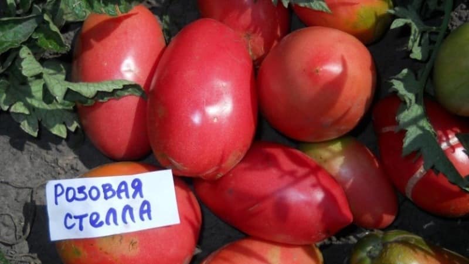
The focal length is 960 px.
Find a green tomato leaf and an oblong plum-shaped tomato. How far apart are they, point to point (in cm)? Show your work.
Green tomato leaf: at (415, 31), depth ≈ 62.8 cm
Oblong plum-shaped tomato: at (203, 101), depth ≈ 57.7 cm
Difference across the image ≈ 14.6 cm
Depth difference = 62.8 − 57.7 = 5.1 cm
Total distance = √(difference across the image² + depth difference²) = √(14.6² + 5.1²) = 15.5 cm
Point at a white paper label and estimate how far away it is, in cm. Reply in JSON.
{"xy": [110, 205], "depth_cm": 62.0}
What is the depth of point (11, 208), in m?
0.675
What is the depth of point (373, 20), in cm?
62.6
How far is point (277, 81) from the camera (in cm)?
59.8
